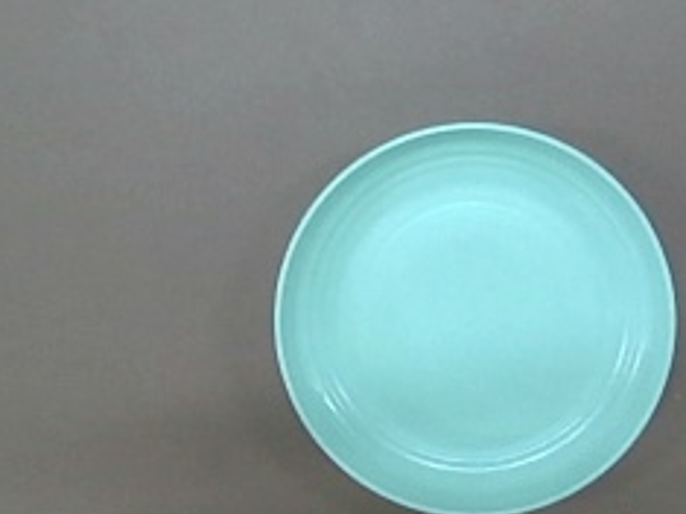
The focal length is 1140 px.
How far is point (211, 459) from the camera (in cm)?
59.1
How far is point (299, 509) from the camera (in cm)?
59.3
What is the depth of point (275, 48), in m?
0.57
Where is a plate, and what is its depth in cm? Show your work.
Pixel: (474, 287)
Opposite edges: (275, 321), (672, 321)
Span in pixels = 672 - 275 = 397 px
Real span ≈ 19.5 cm
Depth = focal length · real span / span in pixels = 1140 · 19.5 / 397 = 56.0 cm
